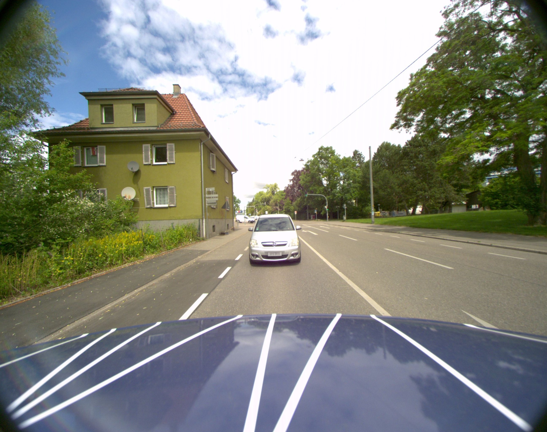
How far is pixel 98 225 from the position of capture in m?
7.76

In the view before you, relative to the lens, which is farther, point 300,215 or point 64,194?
point 300,215

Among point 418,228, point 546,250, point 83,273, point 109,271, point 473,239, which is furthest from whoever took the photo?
point 418,228

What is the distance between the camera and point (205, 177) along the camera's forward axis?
43.2 feet

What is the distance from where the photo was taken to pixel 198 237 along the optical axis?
1192 cm

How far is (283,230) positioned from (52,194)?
23.2ft

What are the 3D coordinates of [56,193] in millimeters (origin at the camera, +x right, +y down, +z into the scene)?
(-6333, -727, 5587)

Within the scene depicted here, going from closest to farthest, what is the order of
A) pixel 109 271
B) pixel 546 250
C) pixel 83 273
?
pixel 83 273
pixel 109 271
pixel 546 250

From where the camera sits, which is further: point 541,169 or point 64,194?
point 541,169

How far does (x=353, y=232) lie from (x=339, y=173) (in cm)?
3123

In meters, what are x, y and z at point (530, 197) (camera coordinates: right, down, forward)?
(15.36, -1.25, 11.52)

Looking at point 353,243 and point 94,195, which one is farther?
point 353,243

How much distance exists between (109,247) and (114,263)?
63 centimetres

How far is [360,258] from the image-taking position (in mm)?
7163

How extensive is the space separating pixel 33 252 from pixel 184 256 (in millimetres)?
4066

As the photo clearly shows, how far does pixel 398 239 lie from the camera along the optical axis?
12.0 m

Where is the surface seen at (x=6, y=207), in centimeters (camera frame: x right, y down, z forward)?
(-720, -29, 515)

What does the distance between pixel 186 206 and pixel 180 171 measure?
2.22 m

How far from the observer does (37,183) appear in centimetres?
522

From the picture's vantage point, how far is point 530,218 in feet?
38.0

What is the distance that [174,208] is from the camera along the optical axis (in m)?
12.2

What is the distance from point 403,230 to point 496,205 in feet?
63.1

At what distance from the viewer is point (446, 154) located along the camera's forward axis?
12462 millimetres
